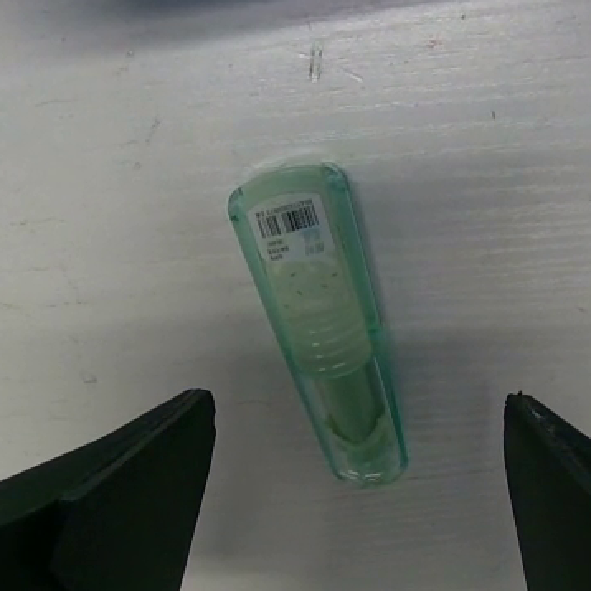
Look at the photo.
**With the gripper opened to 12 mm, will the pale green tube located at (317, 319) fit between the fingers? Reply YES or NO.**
NO

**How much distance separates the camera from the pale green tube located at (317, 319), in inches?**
6.0

